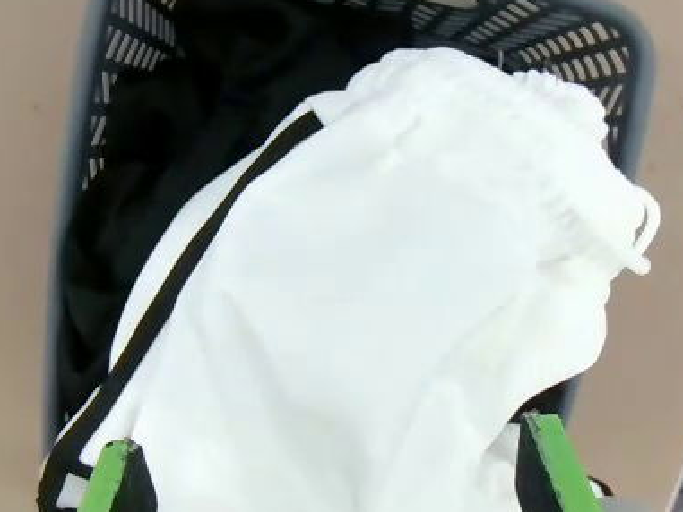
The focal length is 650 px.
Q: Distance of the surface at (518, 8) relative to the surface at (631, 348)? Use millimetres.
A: 246 millimetres
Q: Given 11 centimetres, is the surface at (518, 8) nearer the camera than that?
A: no
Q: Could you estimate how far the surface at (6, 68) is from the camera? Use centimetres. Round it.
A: 34 centimetres
